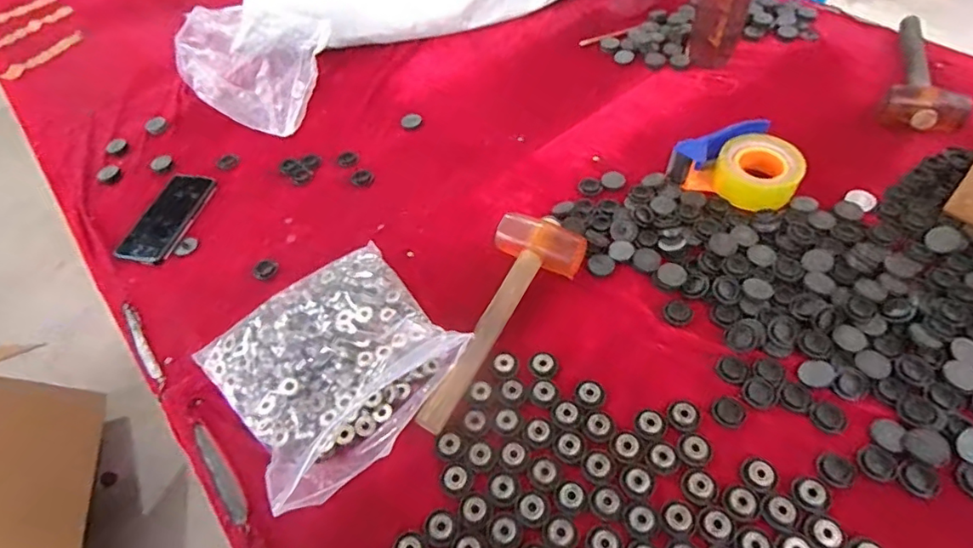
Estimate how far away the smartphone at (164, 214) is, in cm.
80.7
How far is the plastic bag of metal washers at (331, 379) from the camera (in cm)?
60.5
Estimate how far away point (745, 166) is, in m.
0.717
